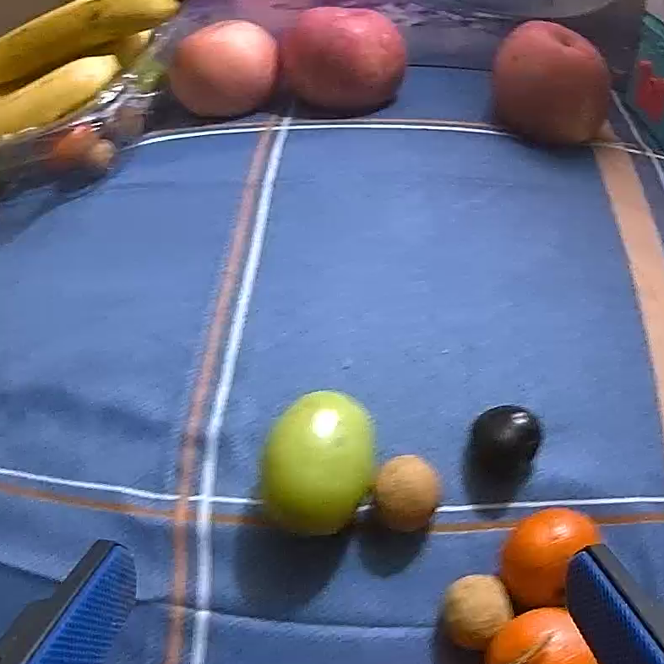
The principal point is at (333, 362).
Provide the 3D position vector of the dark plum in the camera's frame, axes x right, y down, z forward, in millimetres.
(58, 17, 178)

